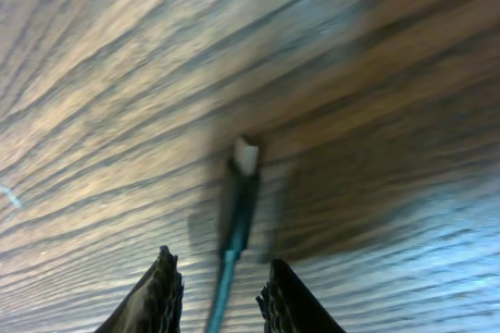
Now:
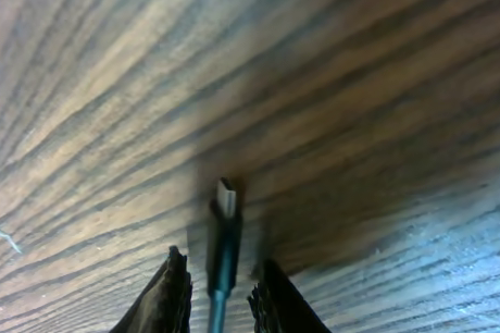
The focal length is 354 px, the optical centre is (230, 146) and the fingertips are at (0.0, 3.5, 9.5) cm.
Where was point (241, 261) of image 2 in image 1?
[256, 223]
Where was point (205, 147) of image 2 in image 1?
[226, 101]
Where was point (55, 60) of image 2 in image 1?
out of view
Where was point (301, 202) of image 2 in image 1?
[325, 163]
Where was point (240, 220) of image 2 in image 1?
[258, 180]
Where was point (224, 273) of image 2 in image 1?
[237, 235]
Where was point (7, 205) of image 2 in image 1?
[8, 157]
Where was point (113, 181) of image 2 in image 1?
[123, 135]
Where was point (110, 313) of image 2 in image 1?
[110, 273]
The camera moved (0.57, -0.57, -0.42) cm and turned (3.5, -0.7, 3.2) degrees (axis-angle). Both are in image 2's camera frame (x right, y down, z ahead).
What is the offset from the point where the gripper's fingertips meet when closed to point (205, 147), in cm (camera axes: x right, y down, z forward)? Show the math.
Same point in image 1: (226, 101)
Lens distortion: small
Without the rotation = (226, 101) rotated by (-3.5, 0.7, -3.2) degrees = (228, 123)
Parallax in y = 123 - 147 = -24 px
Pixels from centre = 123 - 146 = -23 px
Depth = (focal length · move down - pixels from centre · move ahead) / parallax = (354 · (-0.57) - (-23) · (-0.42)) / (-24) = (-201.78 - 9.66) / (-24) = -211.44 / (-24) = 8.8 cm
Right of the camera = (x - centre x) · depth / focal length = (205 - 230) · 8.8 / 354 = -0.6 cm
Down from the camera = (y - centre y) · depth / focal length = (147 - 146) · 8.8 / 354 = 0.0 cm
Offset = (right, down, depth) - fingertips = (-0.6, 0.0, 8.8) - (0.0, 3.5, 9.5) = (-0.6, -3.5, -0.7) cm
Between the fingers? no
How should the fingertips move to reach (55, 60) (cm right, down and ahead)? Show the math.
Same point in image 1: out of view, so can't triangulate
Estimated depth ≈ 9.1 cm
Right of the camera = (x - centre x) · depth / focal length = (55 - 230) · 9.1 / 354 = -4.5 cm
Down from the camera = (y - centre y) · depth / focal length = (60 - 146) · 9.1 / 354 = -2.2 cm
Offset = (right, down, depth) - fingertips = (-4.5, -2.2, 9.1) - (0.0, 3.5, 9.5) = (-4.5, -5.7, -0.4) cm
Between the fingers? no
